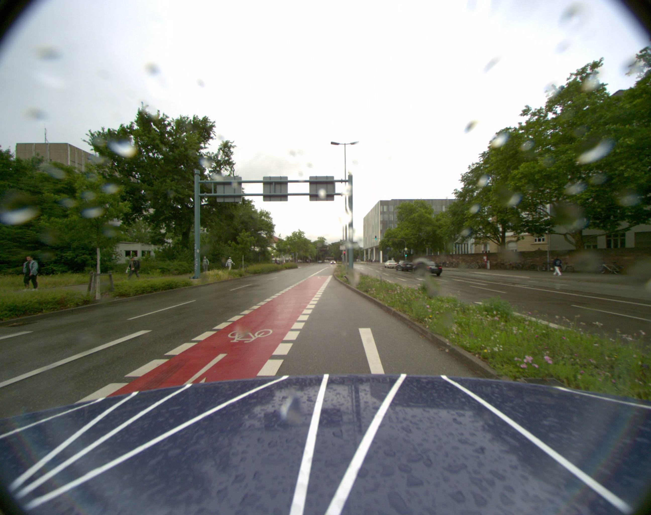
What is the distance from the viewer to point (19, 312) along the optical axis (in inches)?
263

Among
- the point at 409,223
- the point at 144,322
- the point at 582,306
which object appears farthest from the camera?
the point at 409,223

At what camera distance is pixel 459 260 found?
3709 cm

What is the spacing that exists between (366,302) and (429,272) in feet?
54.2

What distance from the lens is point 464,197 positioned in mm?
30316

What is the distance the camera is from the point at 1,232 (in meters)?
14.9

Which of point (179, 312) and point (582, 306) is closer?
point (179, 312)

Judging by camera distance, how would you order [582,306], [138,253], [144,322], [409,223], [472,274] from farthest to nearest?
[409,223] > [138,253] > [472,274] > [582,306] > [144,322]

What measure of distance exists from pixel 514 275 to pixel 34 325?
30.0 metres

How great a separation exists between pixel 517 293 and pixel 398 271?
1949 centimetres

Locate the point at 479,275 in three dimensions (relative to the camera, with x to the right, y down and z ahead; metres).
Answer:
(15.65, 1.64, 23.51)

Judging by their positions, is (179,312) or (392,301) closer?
(392,301)

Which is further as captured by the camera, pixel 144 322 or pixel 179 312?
pixel 179 312

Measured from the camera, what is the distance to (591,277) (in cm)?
1749

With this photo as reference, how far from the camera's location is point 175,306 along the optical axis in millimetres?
9071

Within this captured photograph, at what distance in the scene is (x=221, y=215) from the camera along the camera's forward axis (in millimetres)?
29089

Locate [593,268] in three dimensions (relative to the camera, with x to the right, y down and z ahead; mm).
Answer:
(23900, 743, 20500)

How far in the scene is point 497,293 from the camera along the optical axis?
11.2 metres

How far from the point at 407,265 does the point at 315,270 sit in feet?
41.5

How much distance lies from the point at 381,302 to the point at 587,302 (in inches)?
352

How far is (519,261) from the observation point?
1061 inches

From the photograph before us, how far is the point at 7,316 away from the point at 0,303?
0.46 meters

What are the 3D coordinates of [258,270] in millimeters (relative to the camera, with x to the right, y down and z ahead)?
(-7460, 1101, 25080)
